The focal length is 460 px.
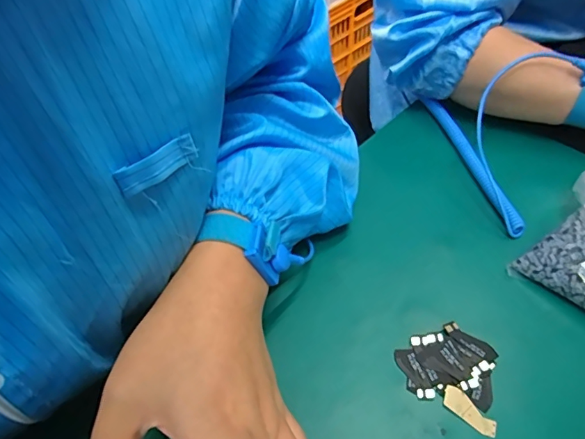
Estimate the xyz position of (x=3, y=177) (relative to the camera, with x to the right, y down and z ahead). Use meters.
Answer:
(-0.107, -0.015, 0.184)

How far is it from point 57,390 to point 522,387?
26.6 cm

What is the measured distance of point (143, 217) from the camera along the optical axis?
0.222 meters

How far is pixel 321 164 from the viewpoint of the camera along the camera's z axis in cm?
30.8

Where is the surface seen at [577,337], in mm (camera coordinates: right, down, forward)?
(198, 82, 296)

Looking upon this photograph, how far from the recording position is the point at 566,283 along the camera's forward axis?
0.305m

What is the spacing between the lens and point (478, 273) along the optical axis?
1.085 ft

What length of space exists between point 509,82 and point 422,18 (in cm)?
9.1

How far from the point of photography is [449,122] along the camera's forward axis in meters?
0.429

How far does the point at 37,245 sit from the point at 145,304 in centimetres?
6.3

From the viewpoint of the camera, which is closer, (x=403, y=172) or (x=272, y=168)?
(x=272, y=168)

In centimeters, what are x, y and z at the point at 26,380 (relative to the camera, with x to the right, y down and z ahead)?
(-11.3, 7.0, 20.0)

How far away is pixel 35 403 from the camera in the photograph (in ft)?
0.690

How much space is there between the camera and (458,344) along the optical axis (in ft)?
0.951

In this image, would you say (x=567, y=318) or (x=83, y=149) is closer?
(x=83, y=149)

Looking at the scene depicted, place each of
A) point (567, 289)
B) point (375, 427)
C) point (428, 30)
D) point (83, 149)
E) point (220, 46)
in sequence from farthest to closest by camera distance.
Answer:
point (428, 30) > point (567, 289) > point (375, 427) > point (220, 46) > point (83, 149)

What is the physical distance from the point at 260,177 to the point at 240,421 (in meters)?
0.145

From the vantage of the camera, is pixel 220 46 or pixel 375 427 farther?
pixel 375 427

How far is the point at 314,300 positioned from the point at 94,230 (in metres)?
0.159

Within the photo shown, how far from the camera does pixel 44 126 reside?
18.6cm

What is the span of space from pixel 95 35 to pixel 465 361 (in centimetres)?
26.3

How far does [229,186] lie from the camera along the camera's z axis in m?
0.283

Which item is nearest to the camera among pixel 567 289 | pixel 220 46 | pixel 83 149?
pixel 83 149
